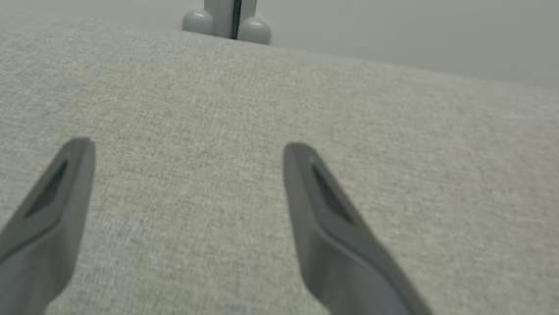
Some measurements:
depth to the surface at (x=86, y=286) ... 5.5 inches.
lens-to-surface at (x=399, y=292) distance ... 3.1 inches.
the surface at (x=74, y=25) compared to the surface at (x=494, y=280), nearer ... The surface at (x=494, y=280).
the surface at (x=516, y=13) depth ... 20.8 inches.
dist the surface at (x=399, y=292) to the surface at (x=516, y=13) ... 20.9 inches.
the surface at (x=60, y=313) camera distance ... 5.2 inches.
